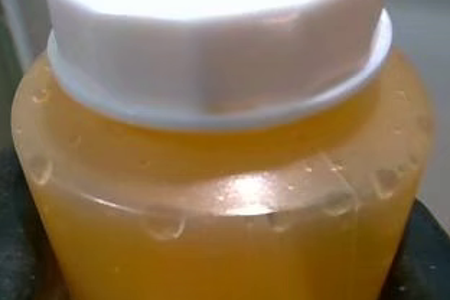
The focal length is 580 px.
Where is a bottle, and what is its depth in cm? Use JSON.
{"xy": [222, 121], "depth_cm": 5.6}
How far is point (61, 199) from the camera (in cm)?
6.0
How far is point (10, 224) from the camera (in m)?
0.066
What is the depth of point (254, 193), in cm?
5.4
